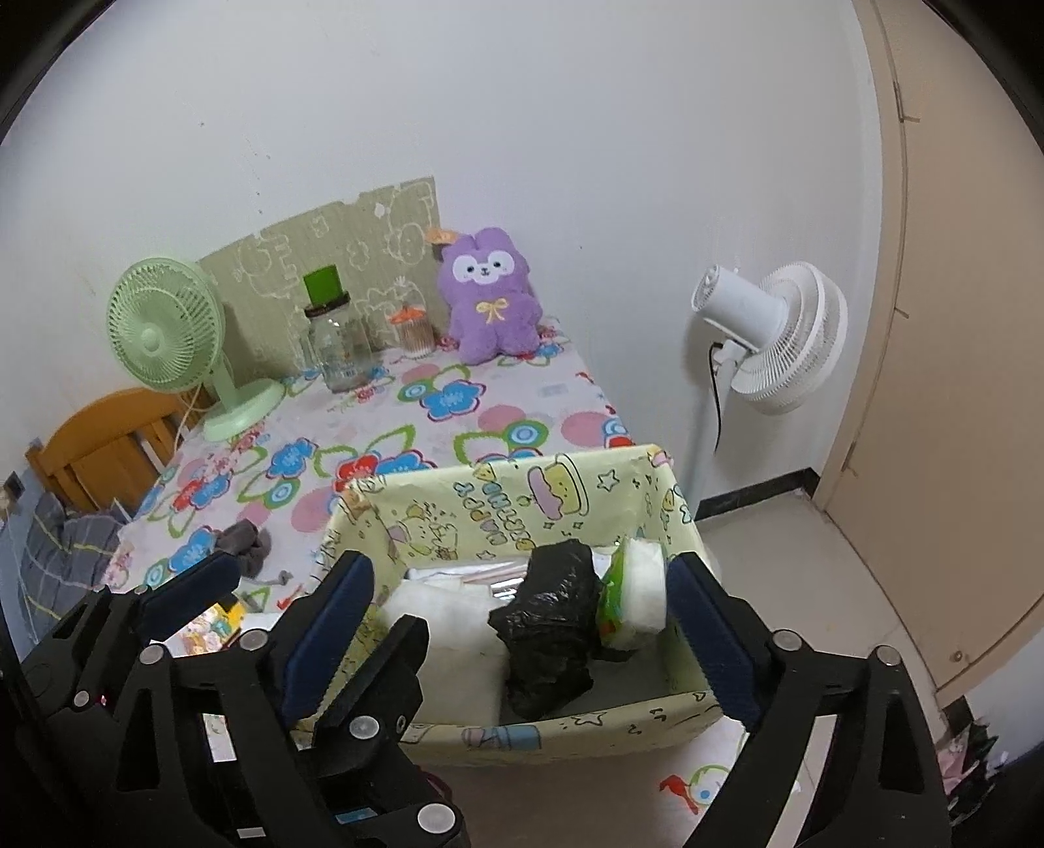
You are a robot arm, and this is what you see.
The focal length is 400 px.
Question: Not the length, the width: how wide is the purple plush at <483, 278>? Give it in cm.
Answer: Best guess: 12.5cm.

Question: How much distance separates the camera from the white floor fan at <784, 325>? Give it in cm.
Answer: The white floor fan at <784, 325> sits about 54.0cm away.

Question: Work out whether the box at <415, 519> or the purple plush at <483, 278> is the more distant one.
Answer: I think the purple plush.

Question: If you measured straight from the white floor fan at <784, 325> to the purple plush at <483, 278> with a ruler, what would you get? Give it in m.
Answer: roughly 0.494m

